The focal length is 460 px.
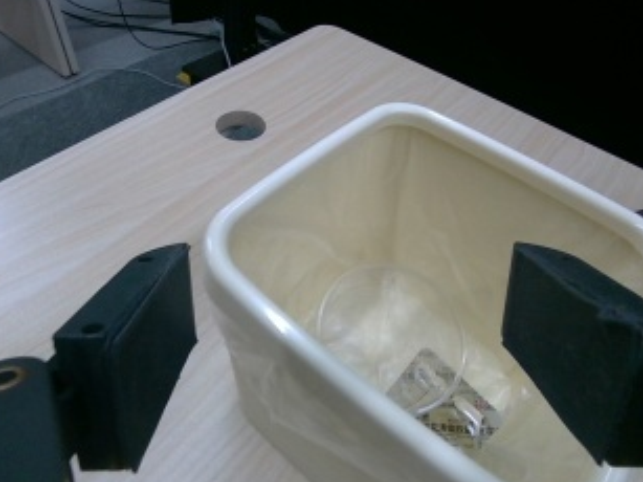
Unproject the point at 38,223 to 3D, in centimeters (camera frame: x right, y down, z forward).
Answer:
(-22.1, -1.4, 35.0)

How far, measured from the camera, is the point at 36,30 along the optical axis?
4.927 ft

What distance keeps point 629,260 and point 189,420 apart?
0.814ft

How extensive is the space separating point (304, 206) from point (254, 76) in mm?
347

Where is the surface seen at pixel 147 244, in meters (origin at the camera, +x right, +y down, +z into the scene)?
(-0.134, 0.002, 0.348)

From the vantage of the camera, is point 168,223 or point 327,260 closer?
point 327,260

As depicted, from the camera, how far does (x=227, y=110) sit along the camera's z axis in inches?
18.40

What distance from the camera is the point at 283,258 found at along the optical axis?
231mm

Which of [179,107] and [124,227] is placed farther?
[179,107]

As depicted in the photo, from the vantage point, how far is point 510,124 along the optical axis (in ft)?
1.65

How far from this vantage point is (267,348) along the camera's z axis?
15.2 centimetres

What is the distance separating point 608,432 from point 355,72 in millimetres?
523

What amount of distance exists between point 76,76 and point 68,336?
1822mm

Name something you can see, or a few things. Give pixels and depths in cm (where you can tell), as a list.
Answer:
- clear plastic cup [390,332]
- bin [545,189]: 22.3 cm
- small printed wrapper [447,401]: 25.3 cm

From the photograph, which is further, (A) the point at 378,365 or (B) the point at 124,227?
(B) the point at 124,227

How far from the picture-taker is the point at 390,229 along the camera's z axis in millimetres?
304

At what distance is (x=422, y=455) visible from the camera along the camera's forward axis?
12.9 centimetres

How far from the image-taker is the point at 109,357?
0.06m
